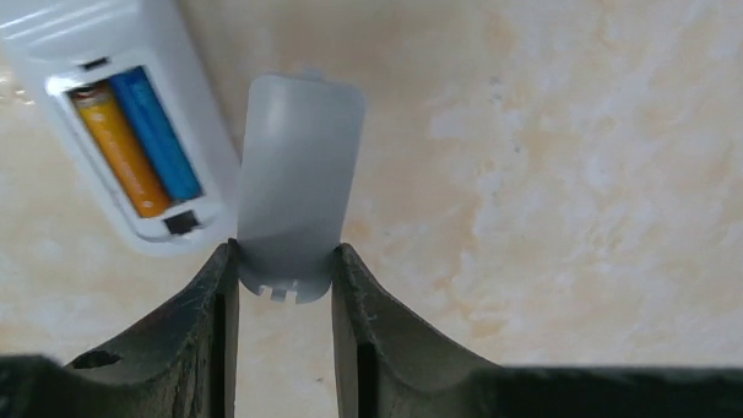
(1) Should the hand be moved left or right to match up with the orange battery seen at (95, 102)?
Solution: left
(2) Should the hand be moved left or right to match up with the blue battery seen at (131, 85)?
Solution: left
(3) How far ahead of the fingertips is the blue battery seen at (131, 85), measured along the gripper's pointing direction?
Solution: 26 mm
(4) How far should I advance the hand so its fingertips are level with the orange battery seen at (95, 102)?
Solution: 22 mm
